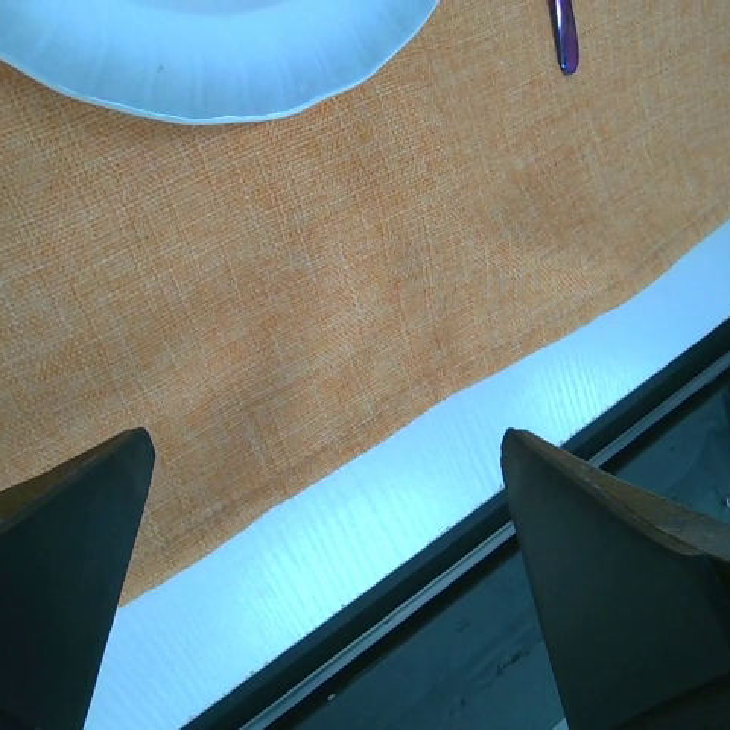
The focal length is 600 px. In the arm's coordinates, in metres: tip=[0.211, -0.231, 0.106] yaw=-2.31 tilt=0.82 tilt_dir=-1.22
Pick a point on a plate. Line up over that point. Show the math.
Plate: at (190, 61)
Spot straight below the gripper: (224, 381)
Gap right in the image ≈ -0.017 m
Gap up in the image ≈ 0.101 m
Image right, in the arm's axes = (cos(yaw), sin(yaw)) = (cos(-2.31), sin(-2.31)) = (-0.674, -0.739)
Image up, in the arm's axes = (-sin(yaw), cos(yaw)) = (0.739, -0.674)
Move = gap right × image right + gap up × image up = -0.017 × (-0.674, -0.739) + 0.101 × (0.739, -0.674) = (0.086, -0.056) m
New position = tip + move = (0.211, -0.231) + (0.086, -0.056) = (0.297, -0.287) m
Length of the move = √(0.086² + (-0.056)²) = 0.103 m
Lined up already (within 0.02 m)? 0.103 ≥ 0.02, so no
